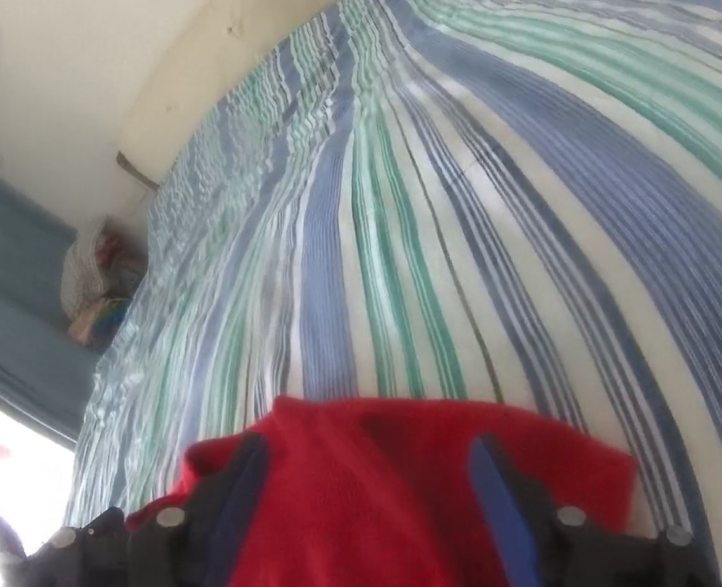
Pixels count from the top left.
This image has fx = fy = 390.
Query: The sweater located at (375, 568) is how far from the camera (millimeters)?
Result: The sweater located at (375, 568) sits about 125 millimetres away.
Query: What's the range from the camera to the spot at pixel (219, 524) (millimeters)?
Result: Close to 71 millimetres.
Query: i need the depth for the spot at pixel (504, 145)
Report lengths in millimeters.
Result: 218 millimetres.
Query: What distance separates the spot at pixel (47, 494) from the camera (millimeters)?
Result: 1276 millimetres or so.
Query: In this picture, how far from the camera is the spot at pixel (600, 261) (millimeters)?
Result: 138 millimetres.
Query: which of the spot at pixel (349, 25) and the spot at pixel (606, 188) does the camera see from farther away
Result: Farther: the spot at pixel (349, 25)
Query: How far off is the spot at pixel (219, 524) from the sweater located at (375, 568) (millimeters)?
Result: roughly 87 millimetres
